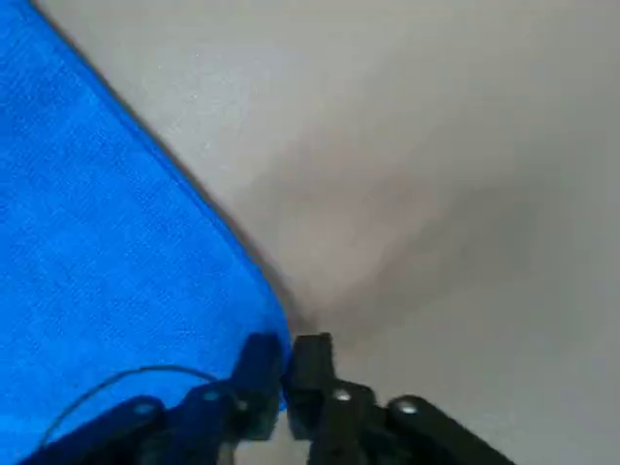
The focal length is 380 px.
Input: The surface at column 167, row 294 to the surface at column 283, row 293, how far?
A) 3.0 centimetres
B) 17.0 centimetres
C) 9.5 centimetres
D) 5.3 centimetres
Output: D
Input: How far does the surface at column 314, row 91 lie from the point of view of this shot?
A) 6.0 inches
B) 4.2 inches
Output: A
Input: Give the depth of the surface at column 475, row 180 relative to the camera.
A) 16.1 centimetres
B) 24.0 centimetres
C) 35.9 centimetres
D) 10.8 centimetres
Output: A
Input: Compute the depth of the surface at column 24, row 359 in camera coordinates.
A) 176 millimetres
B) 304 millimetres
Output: A
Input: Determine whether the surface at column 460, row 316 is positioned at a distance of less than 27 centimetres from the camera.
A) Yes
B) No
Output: A
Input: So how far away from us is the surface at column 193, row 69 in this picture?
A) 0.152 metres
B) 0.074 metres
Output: A
